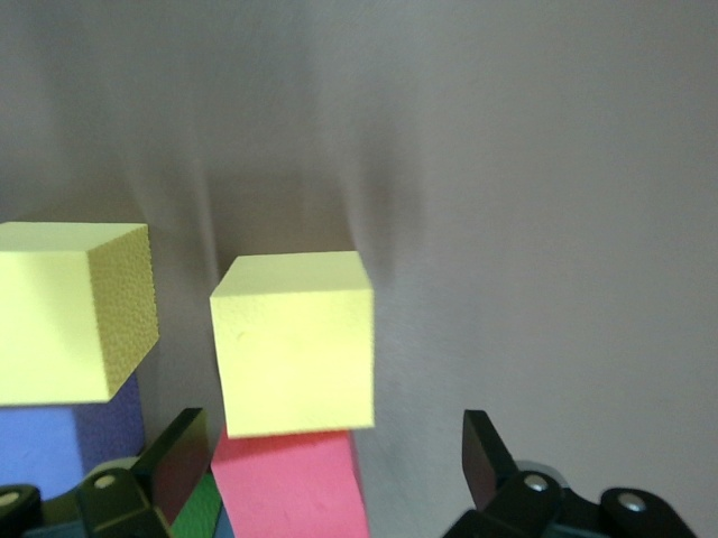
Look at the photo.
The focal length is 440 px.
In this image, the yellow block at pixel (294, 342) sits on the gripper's left.
